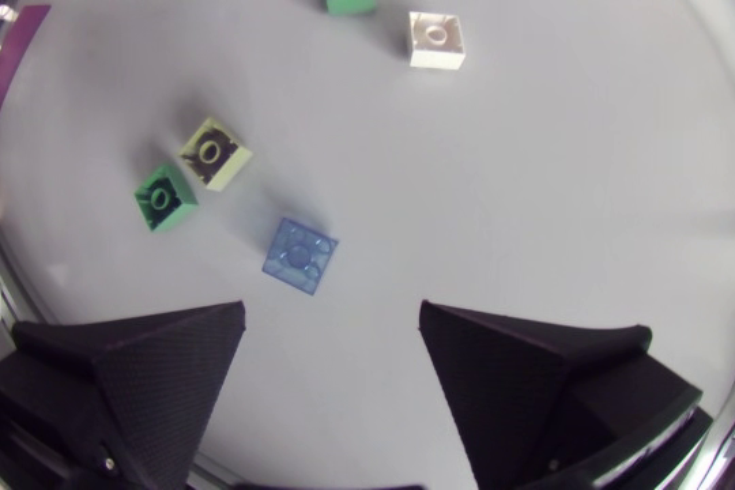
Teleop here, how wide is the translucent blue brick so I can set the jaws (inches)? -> 1.2
